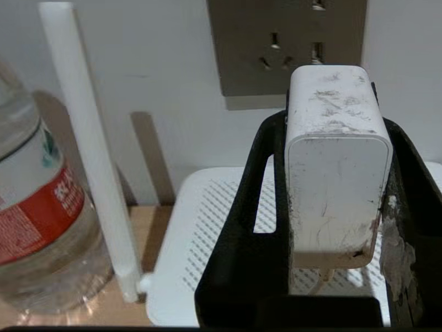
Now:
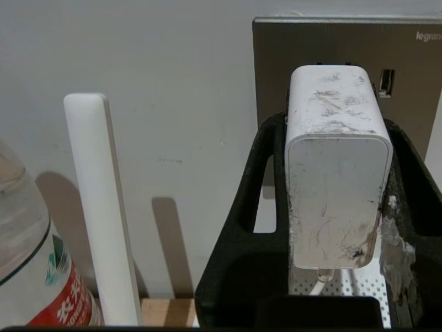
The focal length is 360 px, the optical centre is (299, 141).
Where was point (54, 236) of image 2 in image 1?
[45, 130]
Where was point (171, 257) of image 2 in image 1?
[153, 167]
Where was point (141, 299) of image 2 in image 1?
[130, 209]
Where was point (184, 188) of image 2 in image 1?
[157, 102]
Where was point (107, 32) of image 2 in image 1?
out of view
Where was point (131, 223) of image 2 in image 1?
[115, 136]
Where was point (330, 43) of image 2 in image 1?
out of view
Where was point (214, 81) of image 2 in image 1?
[173, 1]
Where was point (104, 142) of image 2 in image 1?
[77, 43]
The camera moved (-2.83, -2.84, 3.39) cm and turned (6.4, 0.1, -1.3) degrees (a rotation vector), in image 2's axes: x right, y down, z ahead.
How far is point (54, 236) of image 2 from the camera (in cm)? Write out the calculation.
Same point in image 1: (45, 130)
Lens distortion: small
With the camera's turn undone = (45, 130) rotated by (-6.4, -0.1, 1.3) degrees = (43, 164)
Shift in y = 164 - 236 = -72 px
Pixels from centre = 164 - 141 = 23 px
Depth = (focal length * move down - pixels from centre * move ahead) / shift = (360 * (-2.84) - 23 * 3.39) / (-72) = (-1022.4 - 77.97) / (-72) = -1100.37 / (-72) = 15.3 cm
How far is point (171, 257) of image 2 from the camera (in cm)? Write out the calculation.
Same point in image 1: (153, 167)
Lens distortion: small
With the camera's turn undone = (153, 167) rotated by (-6.4, -0.1, 1.3) degrees = (149, 205)
Shift in y = 205 - 257 = -52 px
Pixels from centre = 205 - 141 = 64 px
Depth = (focal length * move down - pixels from centre * move ahead) / shift = (360 * (-2.84) - 64 * 3.39) / (-52) = (-1022.4 - 216.96) / (-52) = -1239.36 / (-52) = 23.8 cm
